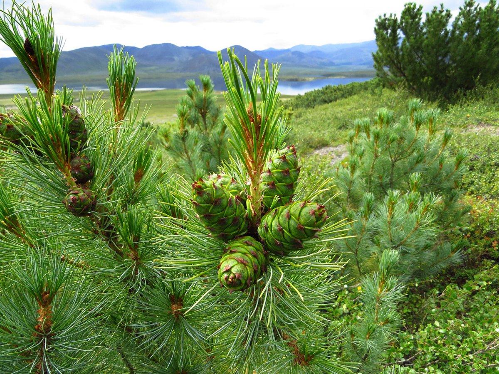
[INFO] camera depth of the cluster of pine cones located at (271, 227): 22 cm
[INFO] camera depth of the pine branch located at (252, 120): 24 cm
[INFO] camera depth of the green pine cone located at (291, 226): 21 cm
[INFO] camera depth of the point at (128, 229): 27 cm
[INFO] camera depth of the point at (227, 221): 22 cm
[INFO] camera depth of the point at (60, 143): 24 cm
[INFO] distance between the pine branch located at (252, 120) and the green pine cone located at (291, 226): 8 cm
